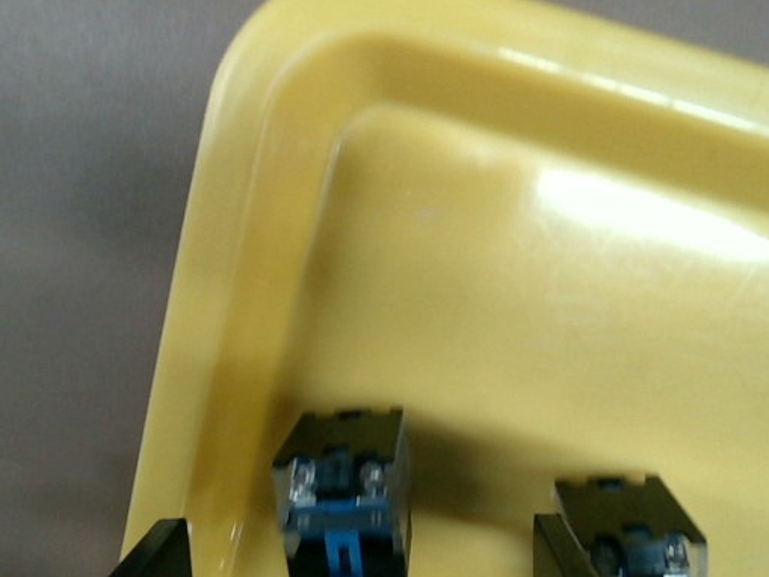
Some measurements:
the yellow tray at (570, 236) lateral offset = right by 6 cm
